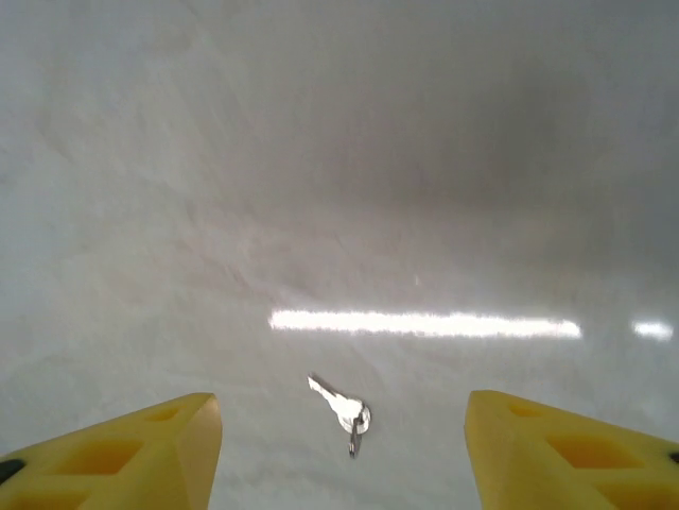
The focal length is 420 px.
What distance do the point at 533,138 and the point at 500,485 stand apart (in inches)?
3.53

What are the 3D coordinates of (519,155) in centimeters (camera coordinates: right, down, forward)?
(5.3, -2.9, 12.0)

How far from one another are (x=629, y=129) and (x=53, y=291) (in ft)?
0.873

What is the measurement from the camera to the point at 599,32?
105 mm

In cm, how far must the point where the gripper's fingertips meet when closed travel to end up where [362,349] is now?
6.8

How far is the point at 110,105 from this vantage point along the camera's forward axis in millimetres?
173

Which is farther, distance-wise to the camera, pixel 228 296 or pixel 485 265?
pixel 228 296

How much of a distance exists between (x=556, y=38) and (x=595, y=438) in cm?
9.7

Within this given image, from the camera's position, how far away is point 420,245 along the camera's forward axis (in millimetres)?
139

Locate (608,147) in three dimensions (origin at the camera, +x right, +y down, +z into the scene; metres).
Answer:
(0.074, -0.029, 0.111)

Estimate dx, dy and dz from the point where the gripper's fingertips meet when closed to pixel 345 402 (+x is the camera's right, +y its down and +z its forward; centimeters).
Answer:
(0.3, 2.4, 7.7)

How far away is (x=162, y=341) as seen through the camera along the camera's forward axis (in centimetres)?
20.3

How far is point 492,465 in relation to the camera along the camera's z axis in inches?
3.09

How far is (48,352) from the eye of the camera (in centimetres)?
24.7

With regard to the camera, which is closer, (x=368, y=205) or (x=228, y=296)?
(x=368, y=205)

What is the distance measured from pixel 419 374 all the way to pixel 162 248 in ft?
0.400

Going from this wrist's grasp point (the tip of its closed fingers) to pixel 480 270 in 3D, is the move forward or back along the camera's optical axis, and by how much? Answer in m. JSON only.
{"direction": "forward", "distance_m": 0.041}

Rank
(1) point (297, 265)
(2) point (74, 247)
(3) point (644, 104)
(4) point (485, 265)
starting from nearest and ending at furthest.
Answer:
1. (3) point (644, 104)
2. (4) point (485, 265)
3. (1) point (297, 265)
4. (2) point (74, 247)

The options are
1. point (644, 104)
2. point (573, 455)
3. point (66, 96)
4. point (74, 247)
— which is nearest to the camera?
point (573, 455)

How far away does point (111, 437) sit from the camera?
0.236 ft

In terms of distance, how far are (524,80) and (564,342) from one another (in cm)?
8.0

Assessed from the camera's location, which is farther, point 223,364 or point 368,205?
point 223,364

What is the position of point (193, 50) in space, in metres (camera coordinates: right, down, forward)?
(-0.051, -0.075, 0.151)

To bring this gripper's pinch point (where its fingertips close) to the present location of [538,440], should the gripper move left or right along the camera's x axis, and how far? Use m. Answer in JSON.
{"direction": "right", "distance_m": 0.032}

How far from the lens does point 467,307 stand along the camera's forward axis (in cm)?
13.9

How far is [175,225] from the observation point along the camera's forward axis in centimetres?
17.9

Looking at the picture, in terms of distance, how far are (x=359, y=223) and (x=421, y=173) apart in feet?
0.090
